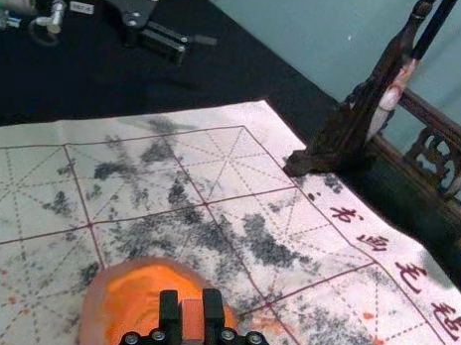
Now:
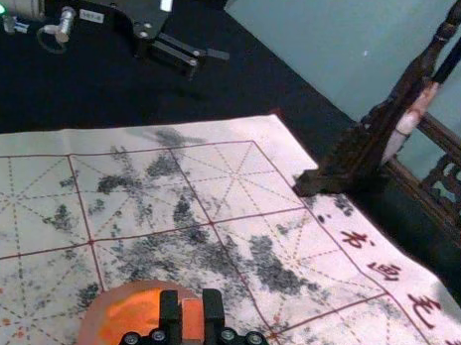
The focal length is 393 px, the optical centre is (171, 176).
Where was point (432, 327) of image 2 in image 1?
[418, 291]
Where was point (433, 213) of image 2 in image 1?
[417, 184]
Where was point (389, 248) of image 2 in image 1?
[377, 221]
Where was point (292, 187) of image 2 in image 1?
[282, 168]
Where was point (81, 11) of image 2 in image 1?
[72, 3]
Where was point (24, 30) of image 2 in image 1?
[16, 24]
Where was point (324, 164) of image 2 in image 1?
[312, 144]
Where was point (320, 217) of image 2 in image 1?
[310, 195]
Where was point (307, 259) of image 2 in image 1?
[298, 234]
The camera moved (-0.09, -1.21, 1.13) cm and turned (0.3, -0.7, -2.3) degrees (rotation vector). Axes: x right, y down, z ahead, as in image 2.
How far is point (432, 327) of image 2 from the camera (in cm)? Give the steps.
Match in image 1: (418, 291)
Lens distortion: small
With the camera's turn undone = (418, 291) rotated by (-0.3, 0.7, 2.3) degrees = (420, 304)
Parallax in y = 304 - 327 = -23 px
Pixels from centre = 304 - 176 = 128 px
Depth = (focal length * move down - pixels from centre * move ahead) / parallax = (393 * (-1.21) - 128 * 1.13) / (-23) = (-475.53 - 144.64) / (-23) = -620.17 / (-23) = 27.0 cm
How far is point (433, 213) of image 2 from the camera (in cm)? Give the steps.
Match in image 1: (417, 184)
Lens distortion: small
With the camera's turn undone = (417, 184) rotated by (-0.3, 0.7, 2.3) degrees = (423, 196)
Parallax in y = 196 - 213 = -17 px
Pixels from centre = 196 - 176 = 20 px
Depth = (focal length * move down - pixels from centre * move ahead) / parallax = (393 * (-1.21) - 20 * 1.13) / (-17) = (-475.53 - 22.6) / (-17) = -498.13 / (-17) = 29.3 cm
